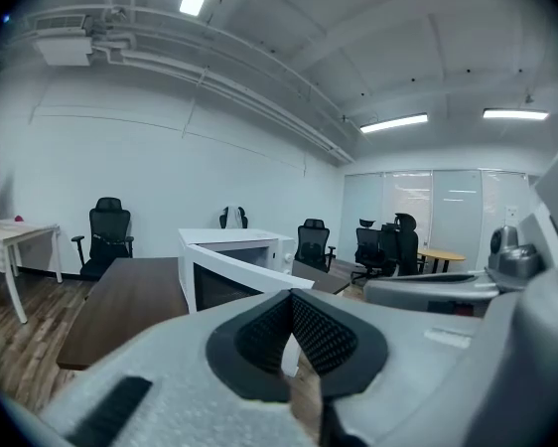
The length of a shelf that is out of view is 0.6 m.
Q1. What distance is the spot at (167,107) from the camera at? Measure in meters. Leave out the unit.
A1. 1.54

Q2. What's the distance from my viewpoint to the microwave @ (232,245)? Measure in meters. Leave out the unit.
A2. 0.52

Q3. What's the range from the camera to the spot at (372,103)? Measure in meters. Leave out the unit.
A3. 2.11

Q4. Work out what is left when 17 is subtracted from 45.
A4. Subtracting 17 from 45 leaves 28.

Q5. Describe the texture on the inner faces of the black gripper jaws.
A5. The inner faces have a fine grid of small dots or bumps.

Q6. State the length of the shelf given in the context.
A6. The shelf is 0.6 m long.

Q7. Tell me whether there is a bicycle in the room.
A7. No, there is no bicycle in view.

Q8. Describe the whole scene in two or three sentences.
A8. A wide-angle view shows an office-like room with pale walls, exposed ceiling pipes and several black office chairs. A white microwave with its door open sits on a dark brown table, and parts of a grey gripper with black jaws fill the foreground. Glass panels and a small round-edged wooden table are visible at the back right.

